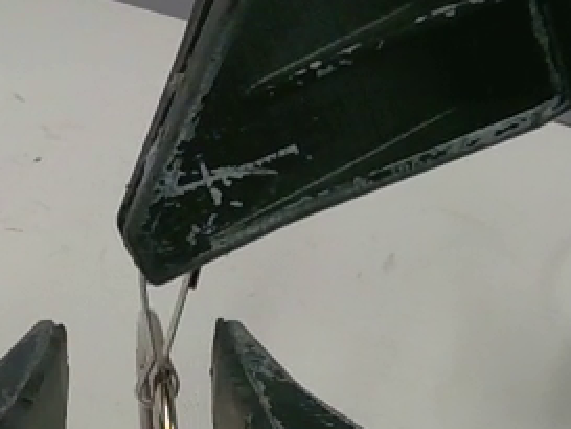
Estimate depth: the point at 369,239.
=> 23.3 in
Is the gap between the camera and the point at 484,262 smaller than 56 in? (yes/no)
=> yes
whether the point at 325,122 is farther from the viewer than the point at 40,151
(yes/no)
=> no
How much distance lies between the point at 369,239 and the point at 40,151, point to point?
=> 10.2 in
